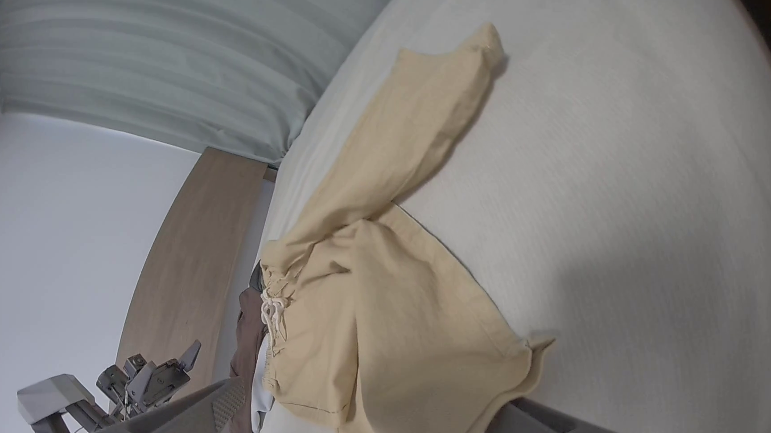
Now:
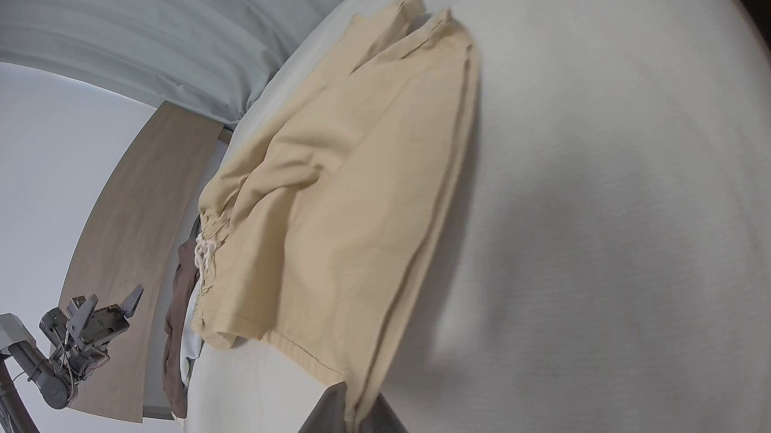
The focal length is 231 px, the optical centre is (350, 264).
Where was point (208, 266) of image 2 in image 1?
[278, 327]
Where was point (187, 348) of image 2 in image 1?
[257, 402]
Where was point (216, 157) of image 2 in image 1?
[264, 196]
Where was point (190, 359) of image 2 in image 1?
[261, 412]
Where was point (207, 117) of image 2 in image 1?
[250, 158]
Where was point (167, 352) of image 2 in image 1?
[234, 398]
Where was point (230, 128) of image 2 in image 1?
[274, 167]
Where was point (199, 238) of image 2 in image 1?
[264, 294]
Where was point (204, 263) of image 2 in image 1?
[273, 323]
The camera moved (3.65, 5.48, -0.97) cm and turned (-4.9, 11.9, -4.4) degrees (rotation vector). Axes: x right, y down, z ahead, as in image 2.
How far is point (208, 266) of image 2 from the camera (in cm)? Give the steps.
Same point in image 1: (278, 327)
Lens distortion: too large to triangulate
Depth by eye ≈ 34.5 cm
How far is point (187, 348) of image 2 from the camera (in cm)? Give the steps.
Same point in image 1: (257, 402)
Lens distortion: too large to triangulate
Depth by eye ≈ 36.8 cm
